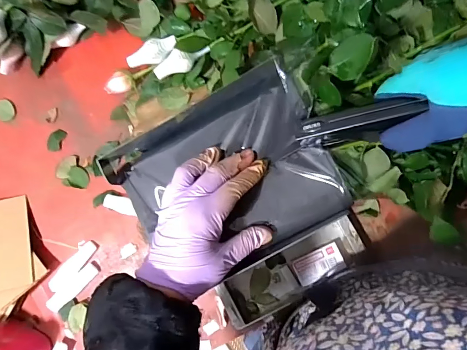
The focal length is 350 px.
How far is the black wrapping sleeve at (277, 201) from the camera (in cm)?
36.2
